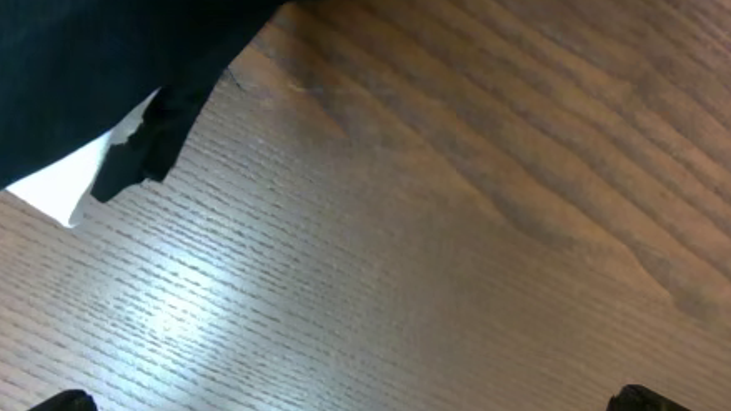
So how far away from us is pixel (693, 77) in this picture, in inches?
8.5 in
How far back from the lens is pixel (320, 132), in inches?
8.3 in
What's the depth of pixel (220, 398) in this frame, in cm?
23.0 cm
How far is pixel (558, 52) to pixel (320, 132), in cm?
9.6 cm
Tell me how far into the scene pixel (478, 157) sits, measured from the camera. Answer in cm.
21.7 cm
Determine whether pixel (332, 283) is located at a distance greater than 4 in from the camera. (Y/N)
Y
